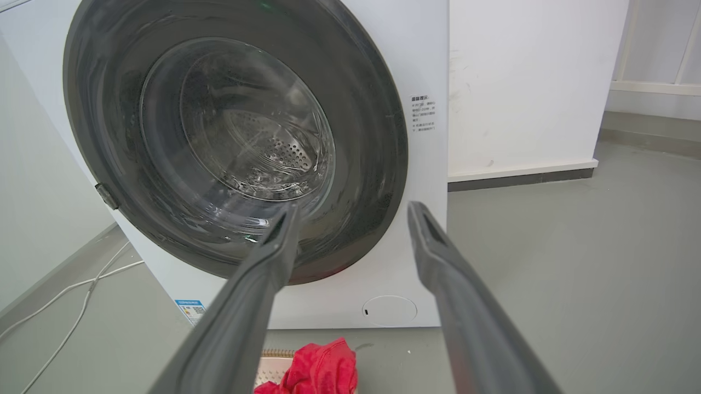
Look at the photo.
Query: Depth reading at the surface at (333, 62)?
Result: 30.0 cm.
Query: What distance is the surface at (392, 92) from the camera at?
Result: 30.2 cm.
Query: Check: the surface at (590, 323) nearer than 80 cm to camera? True or false?
Result: True.
Query: From this vantage point, how far off is the surface at (589, 62)?
Result: 79.2 cm.
